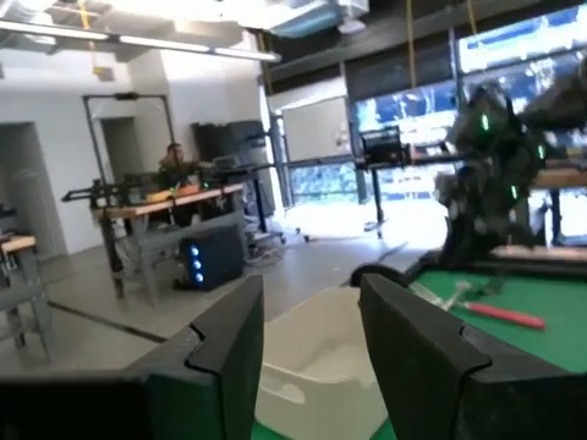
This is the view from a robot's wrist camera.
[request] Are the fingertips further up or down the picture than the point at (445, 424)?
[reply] up
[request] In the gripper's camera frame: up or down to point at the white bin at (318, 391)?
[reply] down
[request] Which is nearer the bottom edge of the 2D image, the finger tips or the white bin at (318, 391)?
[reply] the white bin at (318, 391)
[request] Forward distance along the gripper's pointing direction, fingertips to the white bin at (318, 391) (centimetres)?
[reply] 17.1
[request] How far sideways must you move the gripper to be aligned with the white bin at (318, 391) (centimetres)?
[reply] 2.6 right
